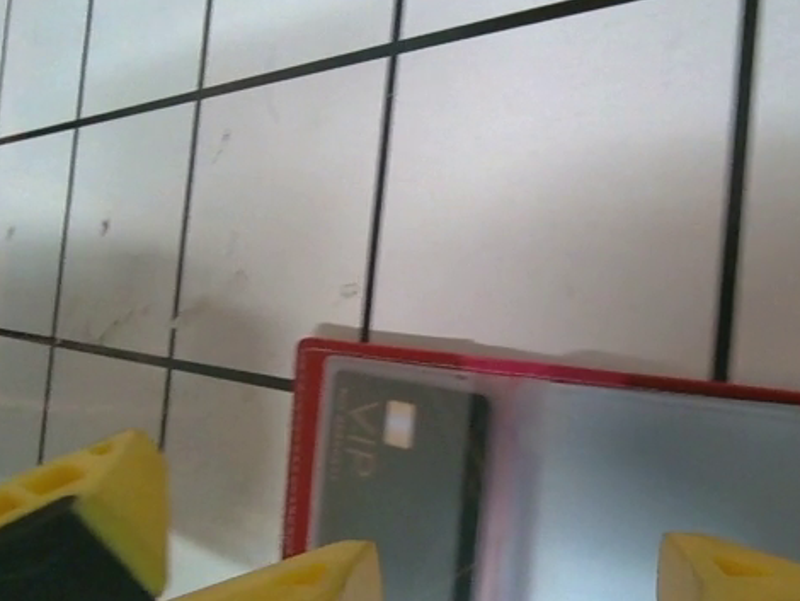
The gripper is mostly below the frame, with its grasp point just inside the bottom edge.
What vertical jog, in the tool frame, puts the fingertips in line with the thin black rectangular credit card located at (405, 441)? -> down 2.9 centimeters
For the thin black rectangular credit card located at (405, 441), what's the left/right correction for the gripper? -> left 2.6 centimeters
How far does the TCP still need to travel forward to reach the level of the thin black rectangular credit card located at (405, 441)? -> 6.9 centimeters
